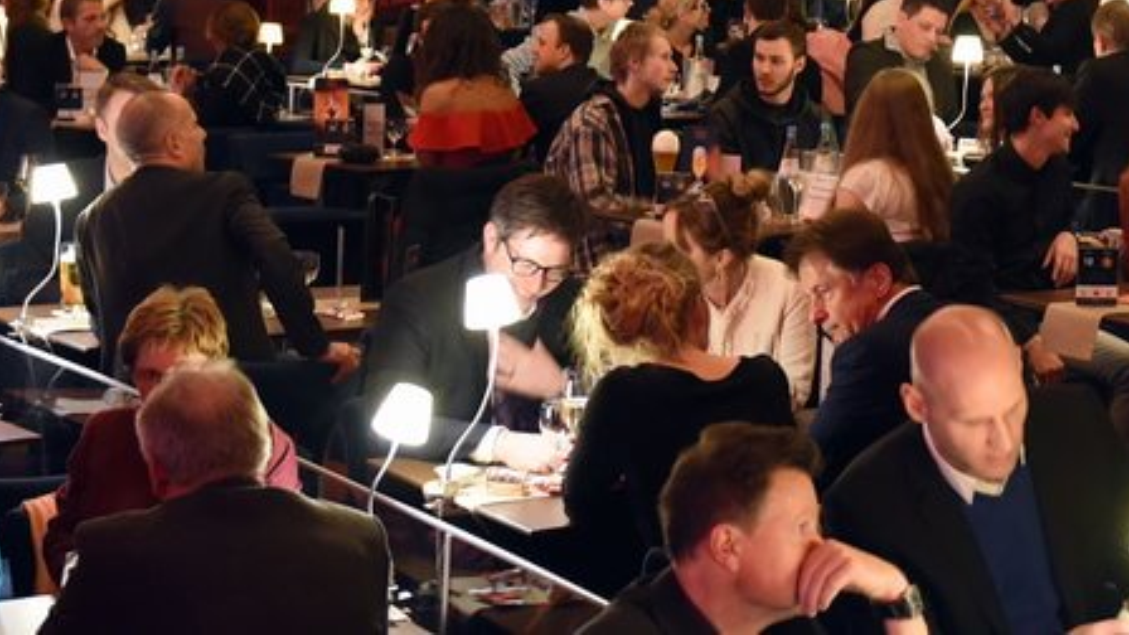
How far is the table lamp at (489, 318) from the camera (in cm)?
448.8
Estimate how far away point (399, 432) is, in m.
4.086
